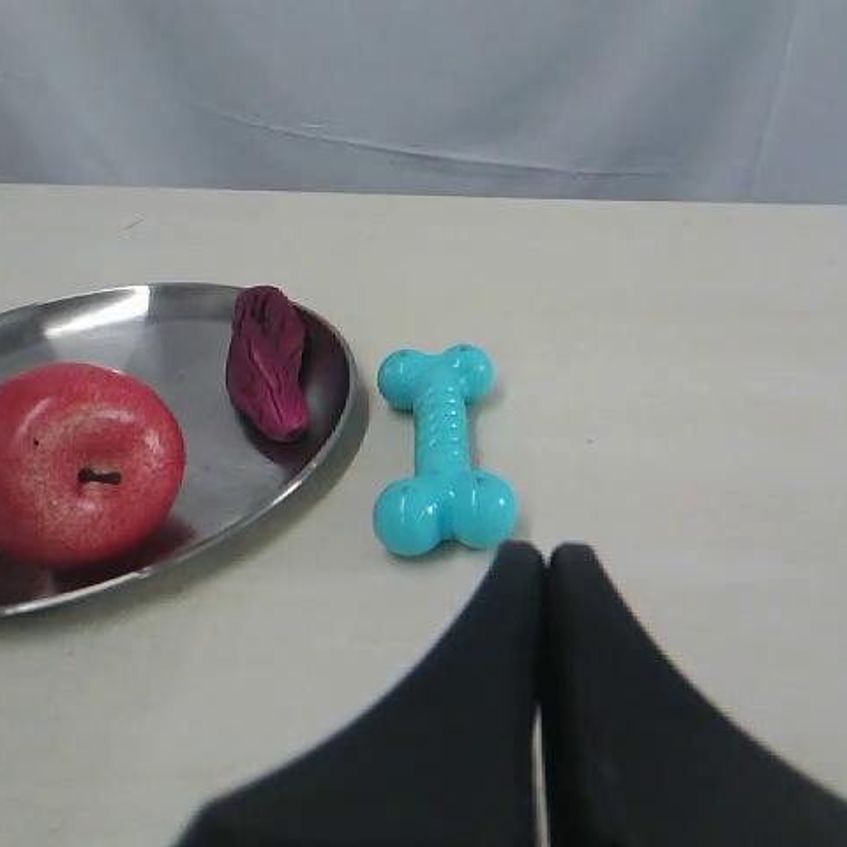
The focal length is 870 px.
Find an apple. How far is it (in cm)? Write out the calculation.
Location: (74, 449)
Edge pixels: (74, 364), (74, 567)
Apparent size = 567 − 364 = 203 px
Actual size ≈ 7.9 cm
Distance from the camera = focal length × actual size / apparent size = 870 × 7.9 / 203 = 33.9 cm
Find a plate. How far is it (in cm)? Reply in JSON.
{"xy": [164, 334], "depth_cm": 50.6}
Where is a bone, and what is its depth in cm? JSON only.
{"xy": [450, 502], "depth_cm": 35.3}
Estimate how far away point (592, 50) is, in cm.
88.0
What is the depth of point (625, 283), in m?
0.56
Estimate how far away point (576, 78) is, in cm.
90.0
